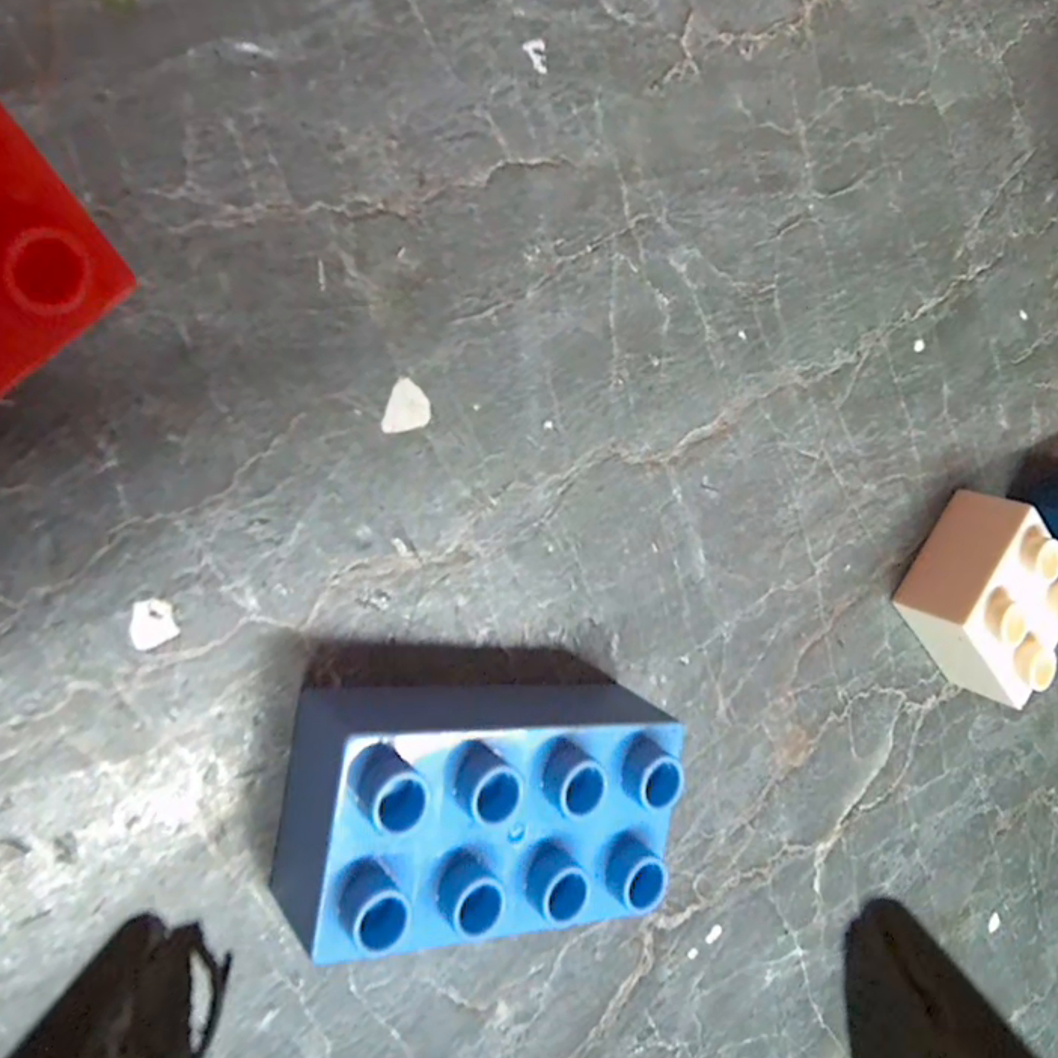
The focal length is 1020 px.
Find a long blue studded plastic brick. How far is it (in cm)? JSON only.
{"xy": [480, 813], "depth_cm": 15.4}
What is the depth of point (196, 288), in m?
0.146
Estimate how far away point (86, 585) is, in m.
0.142
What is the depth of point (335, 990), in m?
0.168
